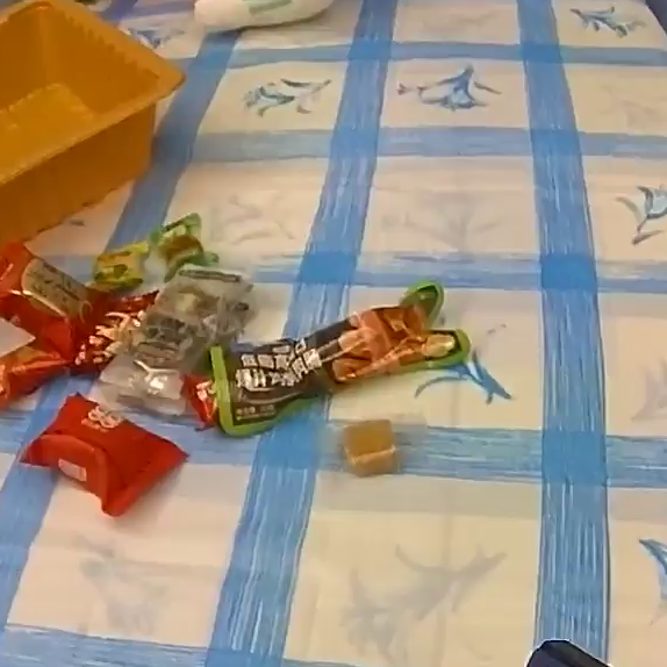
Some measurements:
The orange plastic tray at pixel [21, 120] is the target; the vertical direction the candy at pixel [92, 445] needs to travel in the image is up.
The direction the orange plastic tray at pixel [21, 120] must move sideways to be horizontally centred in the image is right.
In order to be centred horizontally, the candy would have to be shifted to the right.
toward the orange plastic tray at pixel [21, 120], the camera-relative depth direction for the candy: farther
